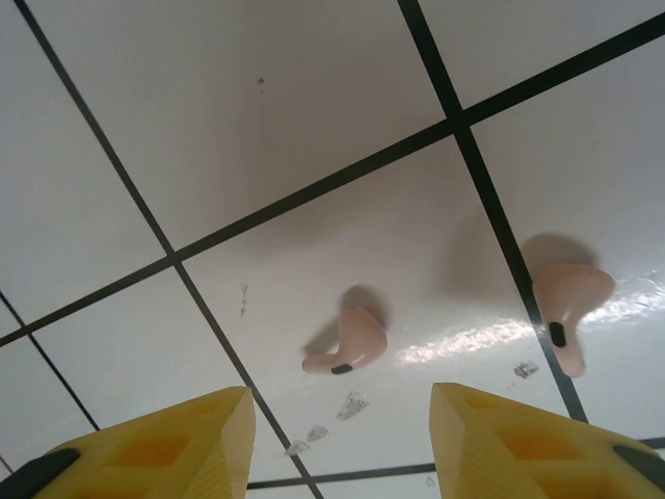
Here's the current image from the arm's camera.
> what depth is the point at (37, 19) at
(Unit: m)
Approximately 0.122 m.
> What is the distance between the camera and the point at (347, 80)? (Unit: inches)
Approximately 4.0 in.
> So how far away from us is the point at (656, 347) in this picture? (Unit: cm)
Approximately 10.1 cm.
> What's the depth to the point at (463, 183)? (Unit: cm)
Approximately 10.1 cm.
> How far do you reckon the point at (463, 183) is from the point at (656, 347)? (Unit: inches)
Approximately 2.5 in.
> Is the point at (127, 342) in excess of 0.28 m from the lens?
No.
